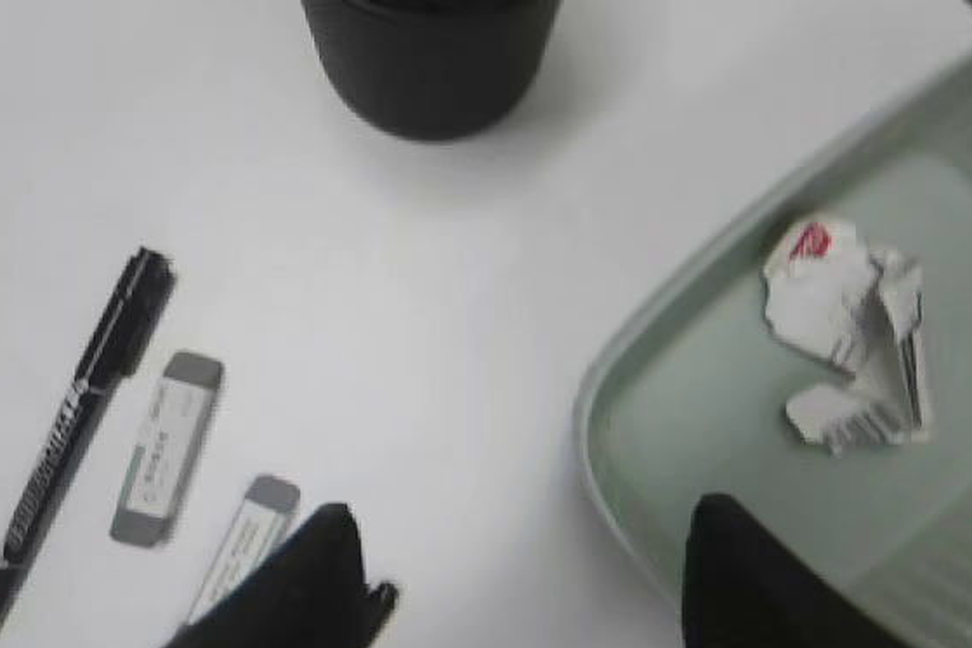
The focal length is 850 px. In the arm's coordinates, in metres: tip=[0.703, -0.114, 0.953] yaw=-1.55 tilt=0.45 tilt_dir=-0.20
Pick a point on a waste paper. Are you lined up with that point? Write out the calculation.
Waste paper: pixel (847, 336)
Spot straight below the gripper: (467, 462)
Offset right in the image: about 0.134 m
Offset up in the image: about 0.044 m
Image right, in the arm's axes = (cos(yaw), sin(yaw)) = (cos(-1.55), sin(-1.55)) = (0.021, -1.000)
Image up, in the arm's axes = (-sin(yaw), cos(yaw)) = (1.000, 0.021)
Move = offset right * image right + offset up * image up = 0.134 * (0.021, -1.000) + 0.044 * (1.000, 0.021) = (0.047, -0.133) m
New position = tip + move = (0.703, -0.114) + (0.047, -0.133) = (0.750, -0.247) m
Length of the move = sqrt(0.047^2 + (-0.133)^2) = 0.141 m
Lined up (within 0.02 m)? 0.141 >= 0.02, so no
